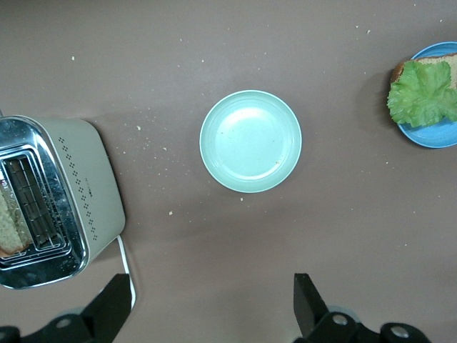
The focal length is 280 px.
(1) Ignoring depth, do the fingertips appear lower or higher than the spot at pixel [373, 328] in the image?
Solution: higher
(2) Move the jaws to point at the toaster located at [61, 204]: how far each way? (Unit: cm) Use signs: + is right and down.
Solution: -23.0, -0.1
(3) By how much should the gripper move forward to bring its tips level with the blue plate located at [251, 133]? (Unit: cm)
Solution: 40.0
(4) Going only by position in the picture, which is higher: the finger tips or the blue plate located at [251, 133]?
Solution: the blue plate located at [251, 133]
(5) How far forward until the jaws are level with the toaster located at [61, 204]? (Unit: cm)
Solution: 22.4
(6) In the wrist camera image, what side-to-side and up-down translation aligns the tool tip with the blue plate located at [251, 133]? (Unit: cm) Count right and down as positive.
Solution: 5.1, -10.8
